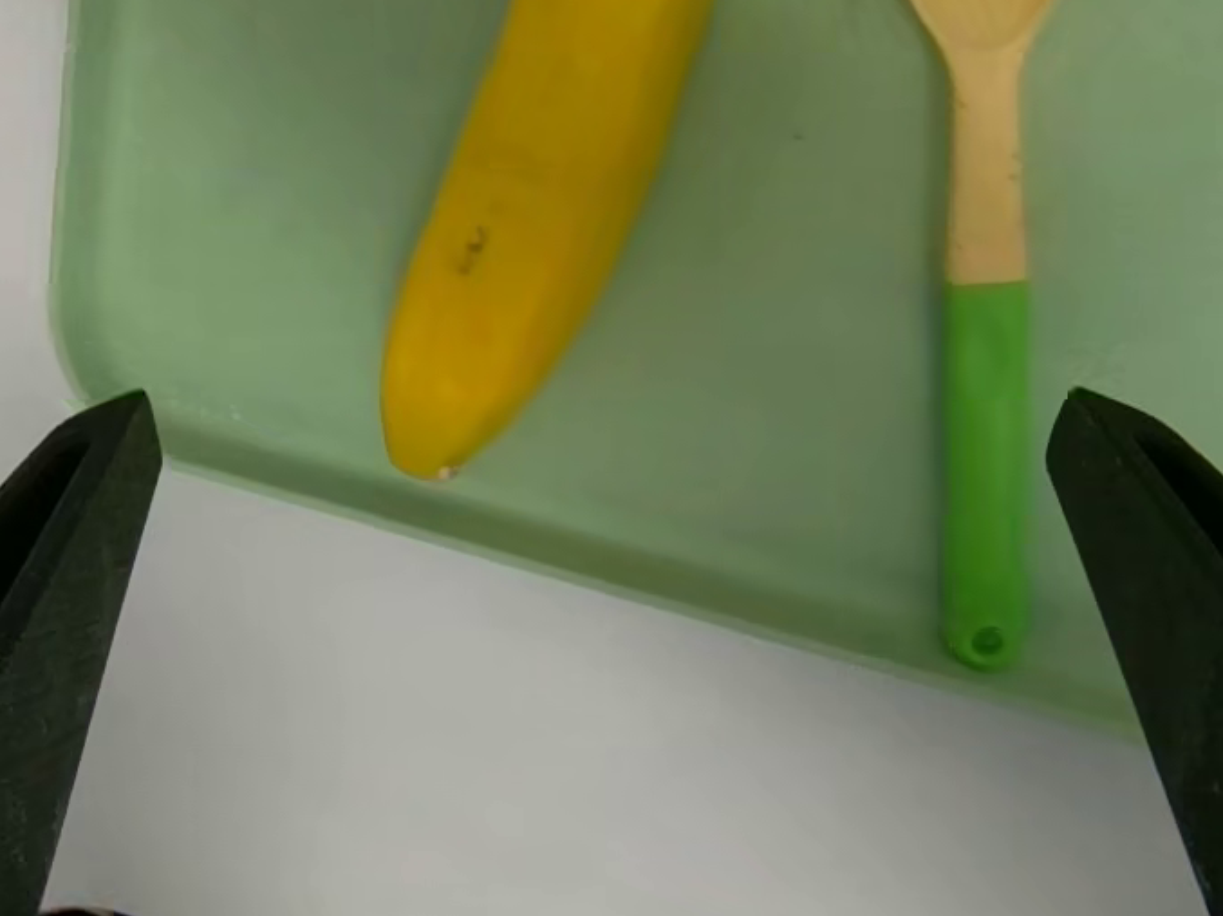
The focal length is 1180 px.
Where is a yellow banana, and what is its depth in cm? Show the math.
Location: (550, 176)
Edges: (470, 115), (654, 170)
Size in pixels = √((654 − 470)² + (170 − 115)²) = 192 px
Actual size ≈ 3.4 cm
Depth = focal length × actual size ÷ size in pixels = 1180 × 3.4 ÷ 192 = 20.9 cm
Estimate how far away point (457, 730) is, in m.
0.284
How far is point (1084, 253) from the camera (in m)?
0.217
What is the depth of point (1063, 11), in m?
0.208
